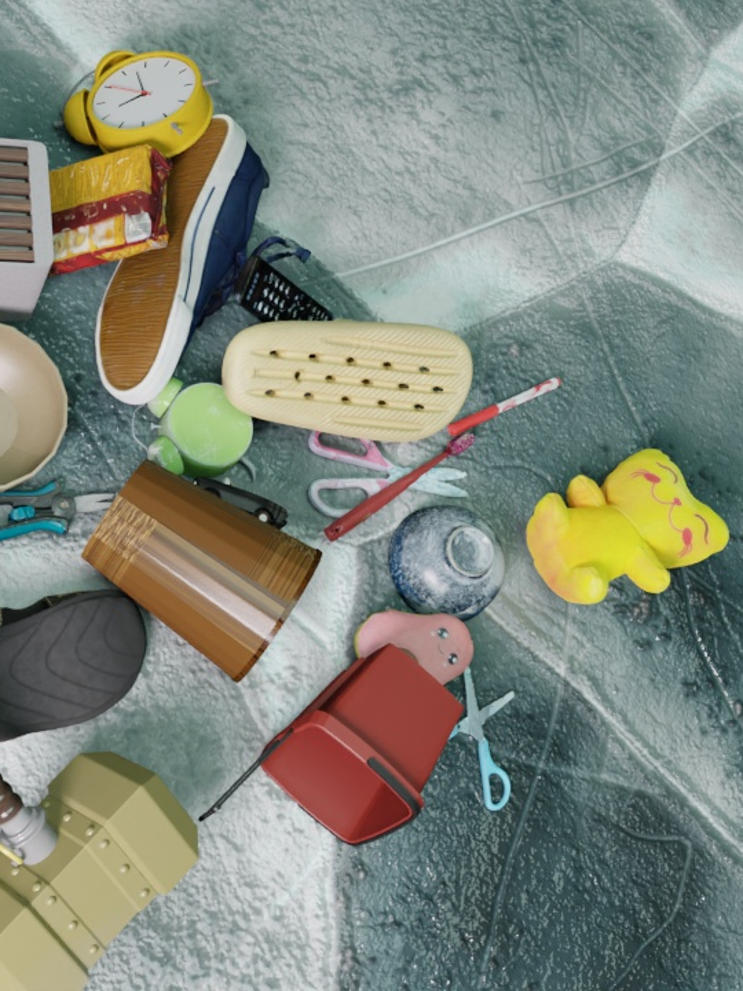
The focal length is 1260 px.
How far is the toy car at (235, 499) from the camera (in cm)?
112.9
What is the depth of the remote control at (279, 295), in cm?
115.5
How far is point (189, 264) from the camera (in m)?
1.10
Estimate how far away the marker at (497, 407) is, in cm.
126.2
